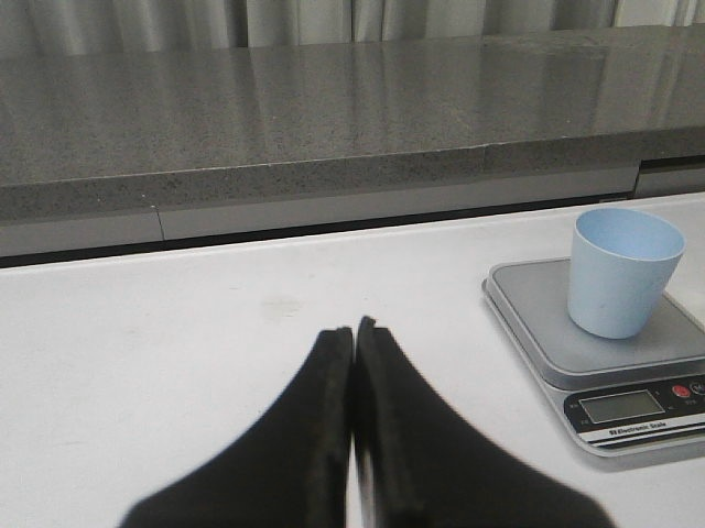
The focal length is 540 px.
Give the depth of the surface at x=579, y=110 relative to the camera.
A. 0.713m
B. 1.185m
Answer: A. 0.713m
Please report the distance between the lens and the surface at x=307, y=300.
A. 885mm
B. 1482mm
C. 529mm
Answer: C. 529mm
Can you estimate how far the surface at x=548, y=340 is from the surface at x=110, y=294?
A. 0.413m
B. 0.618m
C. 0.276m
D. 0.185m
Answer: A. 0.413m
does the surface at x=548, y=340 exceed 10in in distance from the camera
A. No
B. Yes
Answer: B. Yes
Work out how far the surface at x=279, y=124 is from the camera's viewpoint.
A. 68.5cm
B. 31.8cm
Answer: A. 68.5cm
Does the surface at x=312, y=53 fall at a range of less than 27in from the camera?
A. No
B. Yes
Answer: A. No
